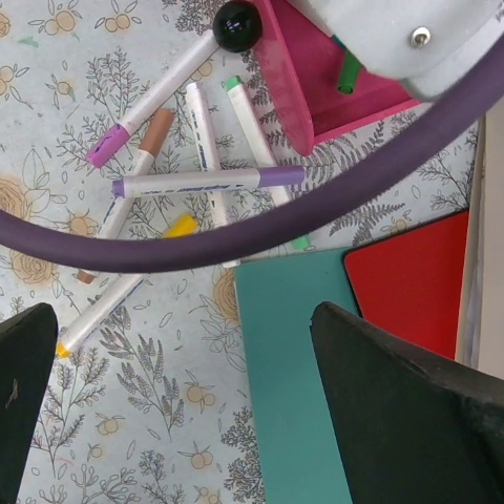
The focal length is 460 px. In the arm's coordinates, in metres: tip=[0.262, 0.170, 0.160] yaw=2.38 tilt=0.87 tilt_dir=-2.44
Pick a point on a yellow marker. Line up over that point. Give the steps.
Yellow marker: at (118, 291)
Going straight down, the gripper lands at: (156, 281)
Offset right in the image ≈ -0.026 m
Offset up in the image ≈ -0.006 m
Image right, in the arm's axes = (cos(yaw), sin(yaw)) = (cos(2.38), sin(2.38)) = (-0.724, 0.690)
Image up, in the arm's axes = (-sin(yaw), cos(yaw)) = (-0.690, -0.724)
Move = offset right · image right + offset up · image up = -0.026 · (-0.724, 0.690) + (-0.006) · (-0.690, -0.724) = (0.023, -0.014) m
New position = tip + move = (0.262, 0.170) + (0.023, -0.014) = (0.285, 0.156) m
Length of the move = √(0.023² + (-0.014)²) = 0.027 m
Lined up already (within 0.02 m)? 0.027 ≥ 0.02, so no
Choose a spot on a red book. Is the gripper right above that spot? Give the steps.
Red book: at (405, 268)
Going straight down, the gripper lands at: (156, 281)
Offset right in the image ≈ 0.174 m
Offset up in the image ≈ 0.007 m
Image right, in the arm's axes = (cos(yaw), sin(yaw)) = (cos(2.38), sin(2.38)) = (-0.724, 0.690)
Image up, in the arm's axes = (-sin(yaw), cos(yaw)) = (-0.690, -0.724)
Move = offset right · image right + offset up · image up = 0.174 · (-0.724, 0.690) + 0.007 · (-0.690, -0.724) = (-0.131, 0.115) m
New position = tip + move = (0.262, 0.170) + (-0.131, 0.115) = (0.131, 0.285) m
Length of the move = √((-0.131)² + 0.115²) = 0.174 m
Lined up (within 0.02 m)? 0.174 ≥ 0.02, so no
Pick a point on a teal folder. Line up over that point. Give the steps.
Teal folder: at (285, 284)
Going straight down, the gripper lands at: (156, 281)
Offset right in the image ≈ 0.088 m
Offset up in the image ≈ -0.004 m
Image right, in the arm's axes = (cos(yaw), sin(yaw)) = (cos(2.38), sin(2.38)) = (-0.724, 0.690)
Image up, in the arm's axes = (-sin(yaw), cos(yaw)) = (-0.690, -0.724)
Move = offset right · image right + offset up · image up = 0.088 · (-0.724, 0.690) + (-0.004) · (-0.690, -0.724) = (-0.061, 0.064) m
New position = tip + move = (0.262, 0.170) + (-0.061, 0.064) = (0.201, 0.234) m
Length of the move = √((-0.061)² + 0.064²) = 0.088 m
Lined up already (within 0.02 m)? 0.088 ≥ 0.02, so no
